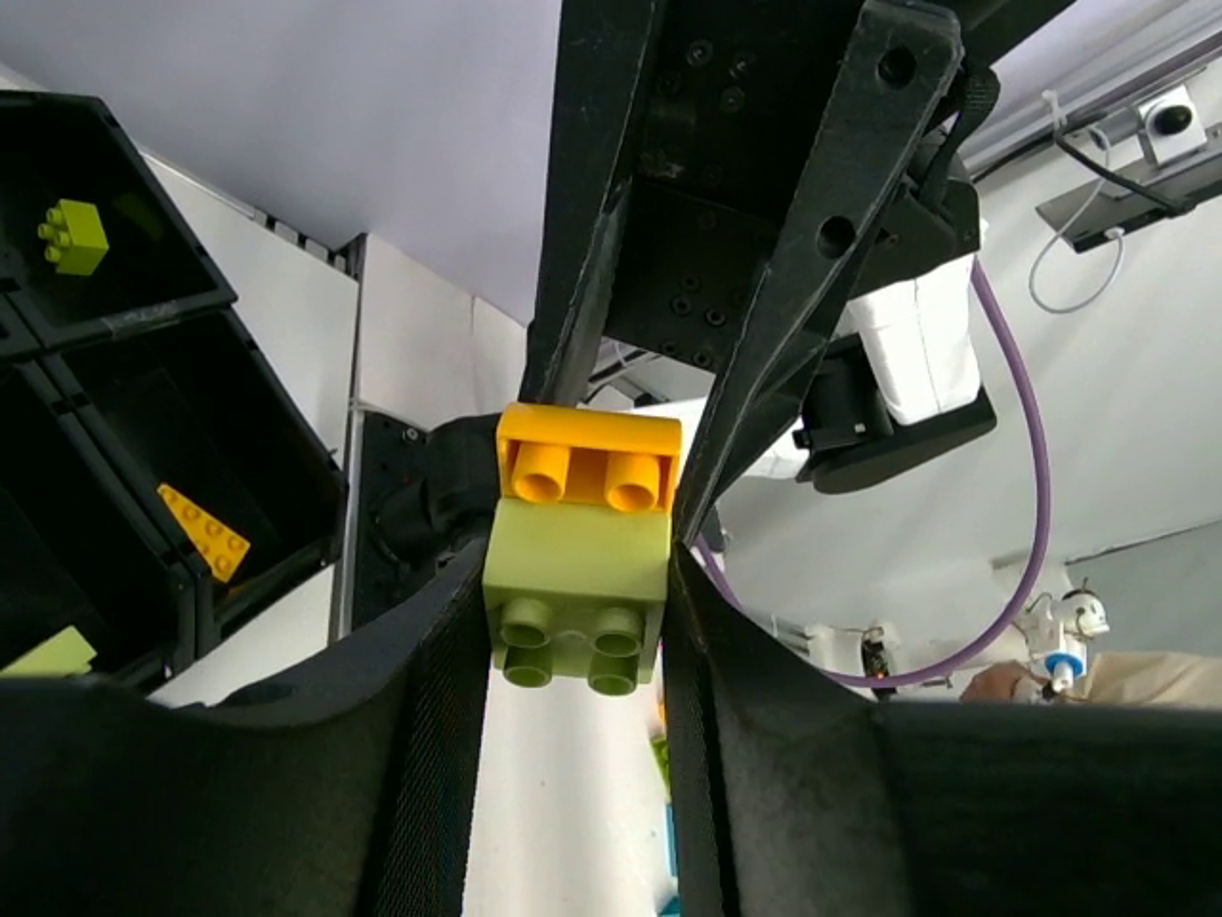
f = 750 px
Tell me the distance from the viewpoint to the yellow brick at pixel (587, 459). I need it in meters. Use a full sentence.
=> The range from the camera to the yellow brick at pixel (587, 459) is 0.137 m.
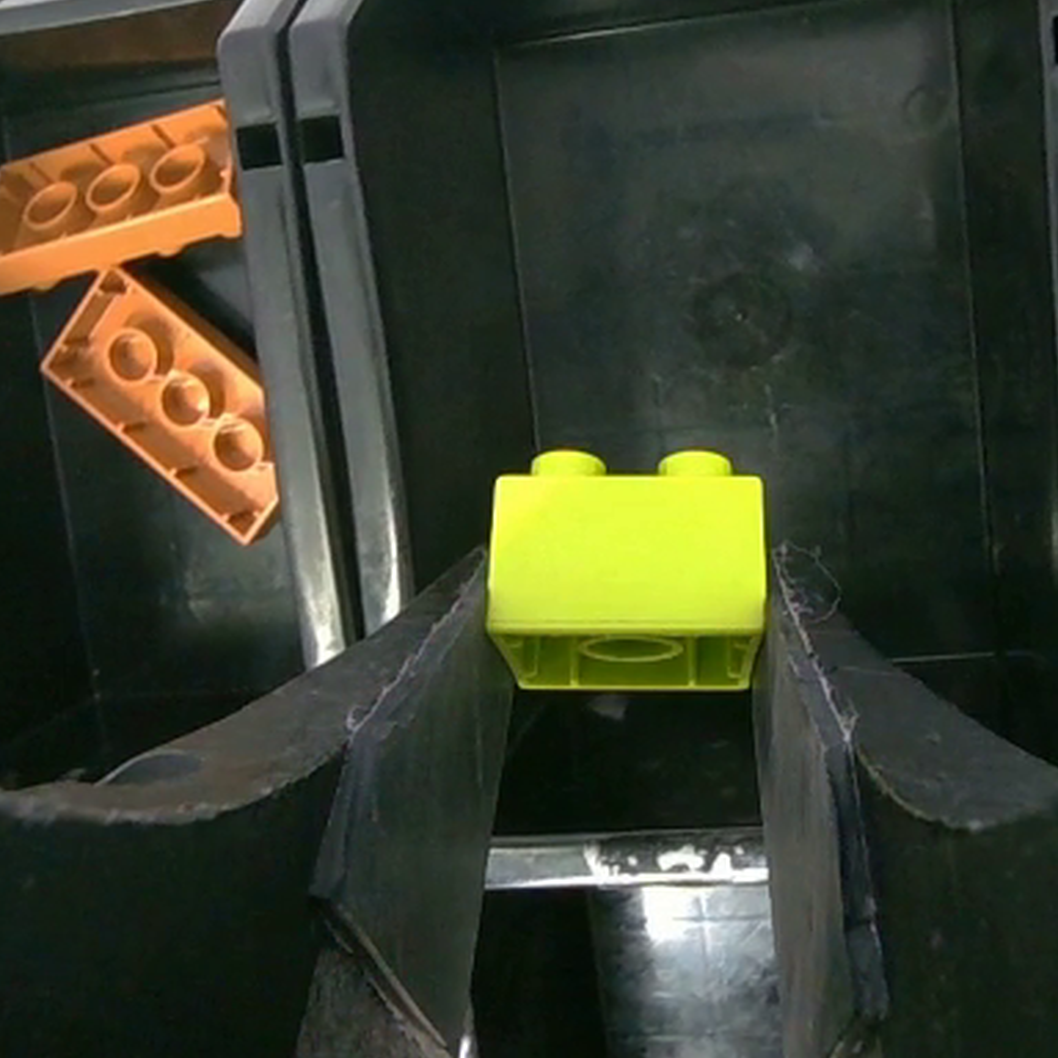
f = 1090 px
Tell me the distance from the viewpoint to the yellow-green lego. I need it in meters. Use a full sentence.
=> The range from the camera to the yellow-green lego is 0.133 m.
